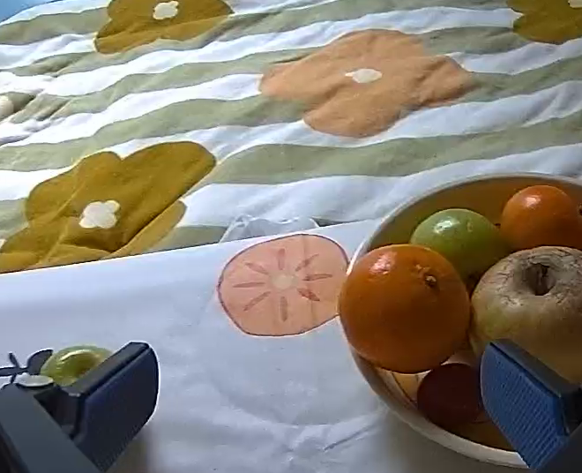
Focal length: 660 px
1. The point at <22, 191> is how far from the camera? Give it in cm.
roughly 85.0 cm
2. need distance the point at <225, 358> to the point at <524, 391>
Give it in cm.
roughly 25.8 cm
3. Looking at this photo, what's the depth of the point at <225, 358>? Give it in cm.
roughly 36.2 cm
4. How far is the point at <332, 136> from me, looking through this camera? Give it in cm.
roughly 82.1 cm
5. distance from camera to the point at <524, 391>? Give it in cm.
roughly 12.1 cm
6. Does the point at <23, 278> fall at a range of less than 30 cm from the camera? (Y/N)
N
